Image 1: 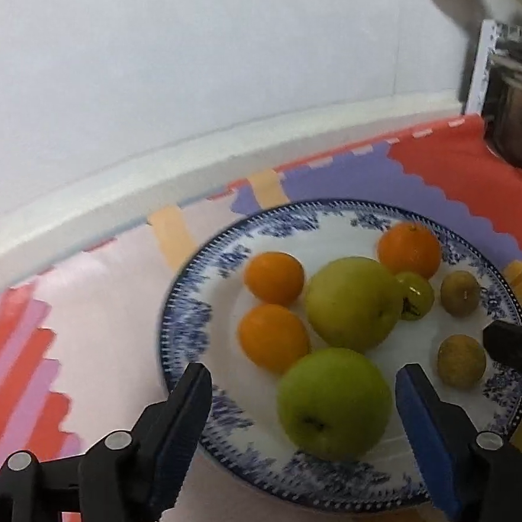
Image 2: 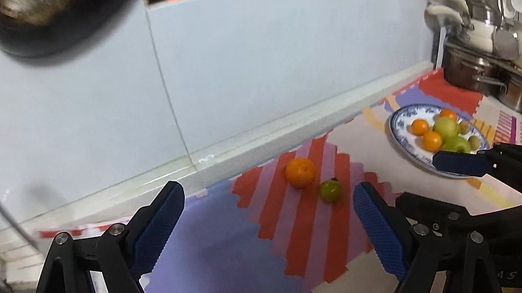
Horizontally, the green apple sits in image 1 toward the right.
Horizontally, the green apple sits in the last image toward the right.
